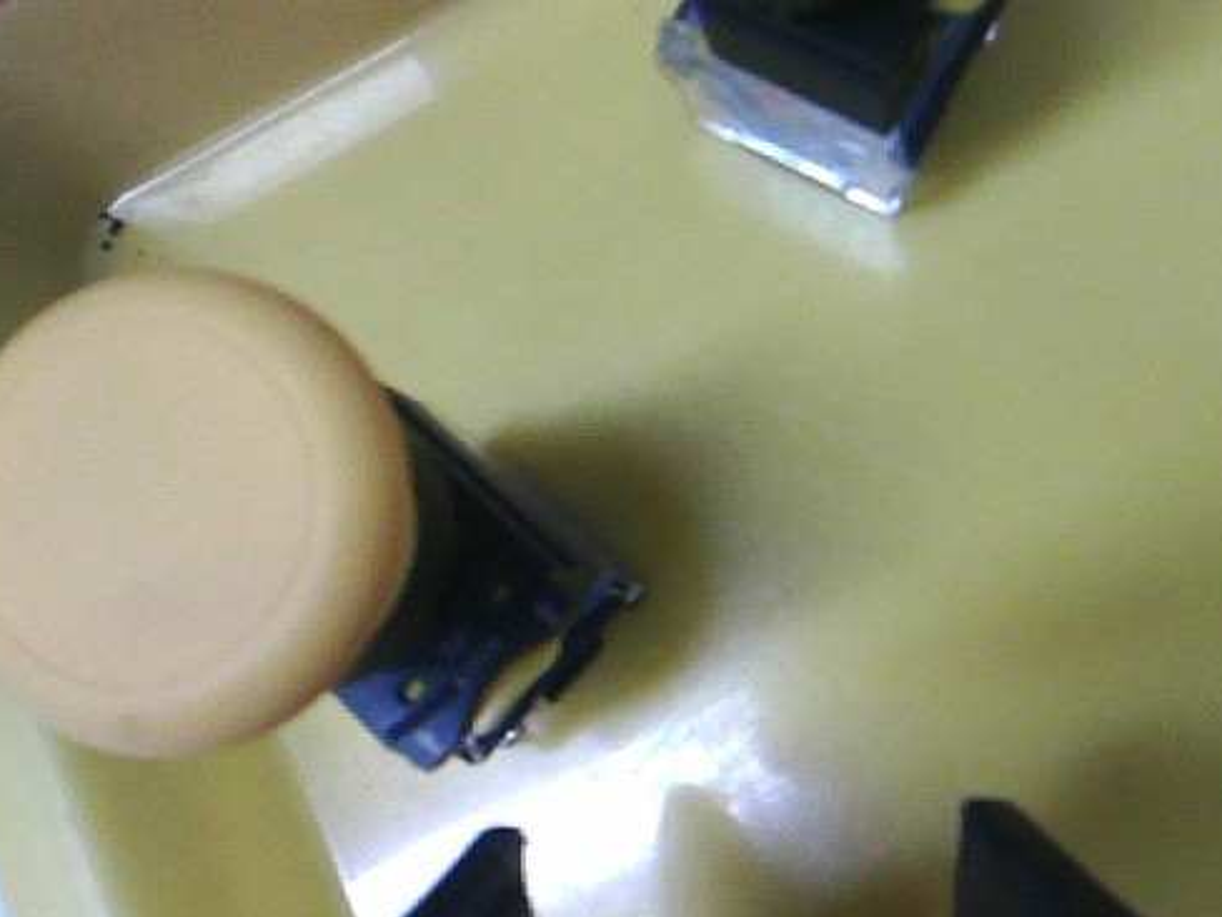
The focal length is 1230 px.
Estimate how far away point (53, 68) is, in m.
0.167
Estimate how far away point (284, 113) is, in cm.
18.5
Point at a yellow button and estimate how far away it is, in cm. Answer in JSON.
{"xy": [179, 514], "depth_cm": 9.5}
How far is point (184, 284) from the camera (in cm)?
9.9
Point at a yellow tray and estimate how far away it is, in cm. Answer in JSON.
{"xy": [1093, 489], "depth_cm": 16.2}
